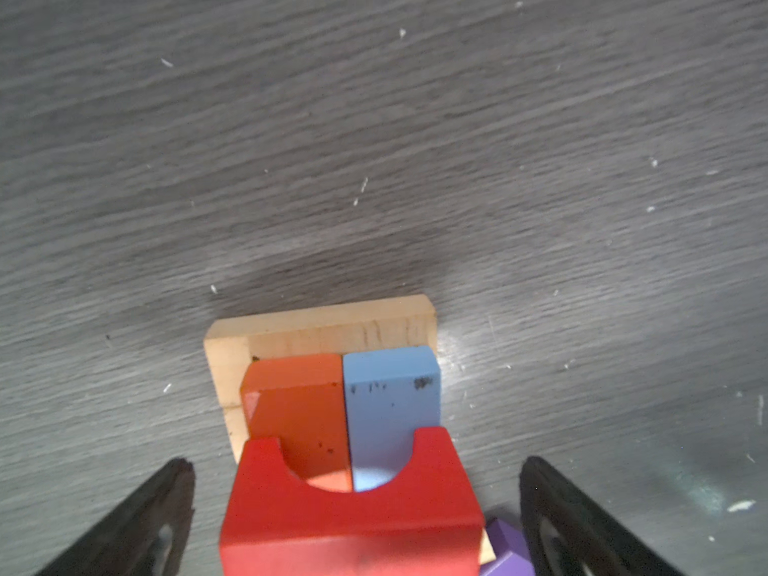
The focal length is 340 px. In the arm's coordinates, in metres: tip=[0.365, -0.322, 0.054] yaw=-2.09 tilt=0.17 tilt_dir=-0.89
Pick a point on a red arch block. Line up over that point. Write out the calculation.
Red arch block: at (311, 544)
Spot straight below the gripper: (347, 483)
Error right in the image: about -0.009 m
Error up in the image: about 0.004 m
Image right, in the arm's axes = (cos(yaw), sin(yaw)) = (cos(-2.09), sin(-2.09)) = (-0.496, -0.868)
Image up, in the arm's axes = (-sin(yaw), cos(yaw)) = (0.868, -0.496)
Move = error right * image right + error up * image up = -0.009 * (-0.496, -0.868) + 0.004 * (0.868, -0.496) = (0.008, 0.006) m
Goal = tip + move = (0.365, -0.322) + (0.008, 0.006) = (0.373, -0.316) m
Distance to move = sqrt(0.008^2 + 0.006^2) = 0.010 m
Lined up before the move (within 0.02 m)? 0.010 < 0.02, so yes
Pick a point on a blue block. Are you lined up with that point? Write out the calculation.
Blue block: at (392, 380)
Spot straight below the gripper: (347, 483)
Error right in the image: about 0.014 m
Error up in the image: about 0.023 m
Image right, in the arm's axes = (cos(yaw), sin(yaw)) = (cos(-2.09), sin(-2.09)) = (-0.496, -0.868)
Image up, in the arm's axes = (-sin(yaw), cos(yaw)) = (0.868, -0.496)
Move = error right * image right + error up * image up = 0.014 * (-0.496, -0.868) + 0.023 * (0.868, -0.496) = (0.013, -0.024) m
Goal = tip + move = (0.365, -0.322) + (0.013, -0.024) = (0.378, -0.346) m
Distance to move = sqrt(0.013^2 + (-0.024)^2) = 0.027 m
Lined up (within 0.02 m)? 0.027 >= 0.02, so no
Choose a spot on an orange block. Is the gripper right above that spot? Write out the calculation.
Orange block: at (291, 391)
Spot straight below the gripper: (347, 483)
Error right in the image: about -0.016 m
Error up in the image: about 0.021 m
Image right, in the arm's axes = (cos(yaw), sin(yaw)) = (cos(-2.09), sin(-2.09)) = (-0.496, -0.868)
Image up, in the arm's axes = (-sin(yaw), cos(yaw)) = (0.868, -0.496)
Move = error right * image right + error up * image up = -0.016 * (-0.496, -0.868) + 0.021 * (0.868, -0.496) = (0.026, 0.003) m
Goal = tip + move = (0.365, -0.322) + (0.026, 0.003) = (0.391, -0.319) m
Distance to move = sqrt(0.026^2 + 0.003^2) = 0.026 m
Lined up (within 0.02 m)? 0.026 >= 0.02, so no
